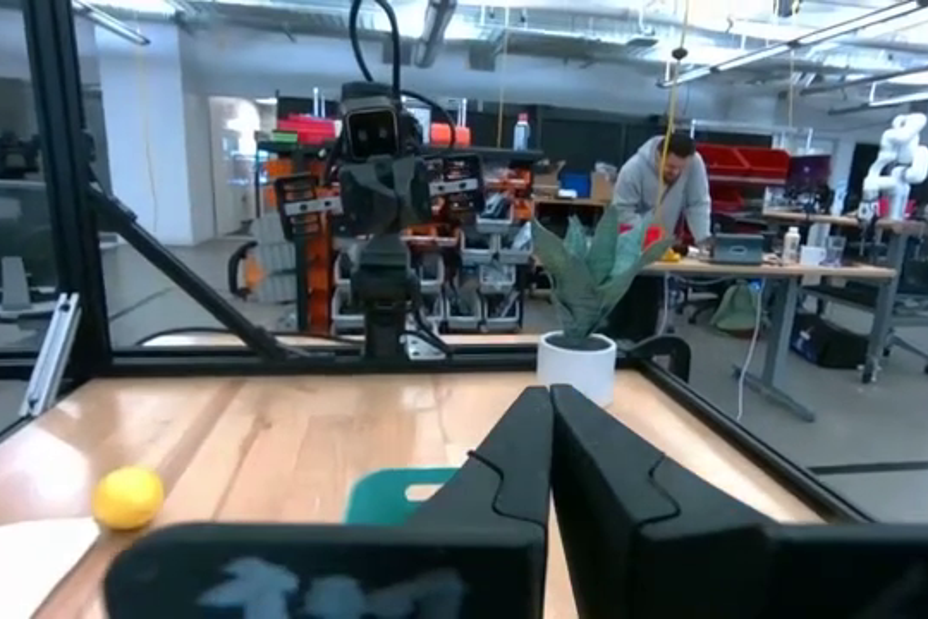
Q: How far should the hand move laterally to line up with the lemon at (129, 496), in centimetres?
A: Left by 26.8 centimetres
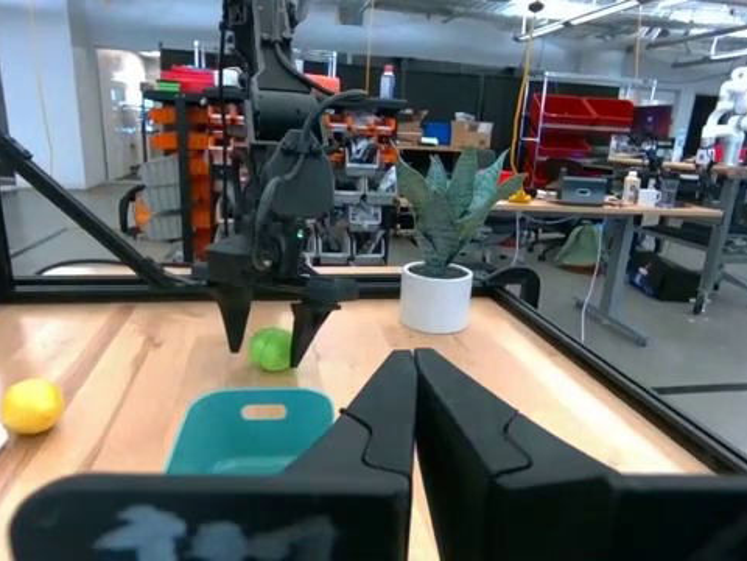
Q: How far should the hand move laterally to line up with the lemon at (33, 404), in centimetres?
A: Left by 27.1 centimetres
